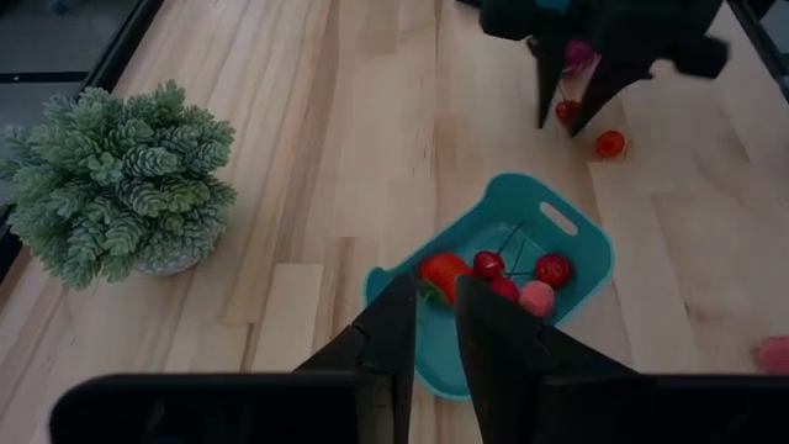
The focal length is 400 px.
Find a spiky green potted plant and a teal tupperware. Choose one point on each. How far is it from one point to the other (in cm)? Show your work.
Spiky green potted plant: at (121, 201), depth ≈ 25.1 cm
Teal tupperware: at (515, 199), depth ≈ 31.7 cm
Difference in the image plane ≈ 26.9 cm
Depth difference = 31.7 - 25.1 = 6.6 cm
Total distance = √(difference in the image plane² + depth difference²) = √(26.9² + 6.6²) = 27.7 cm
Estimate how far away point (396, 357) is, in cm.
6.4
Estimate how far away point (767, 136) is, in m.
0.366
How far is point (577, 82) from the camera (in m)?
0.418
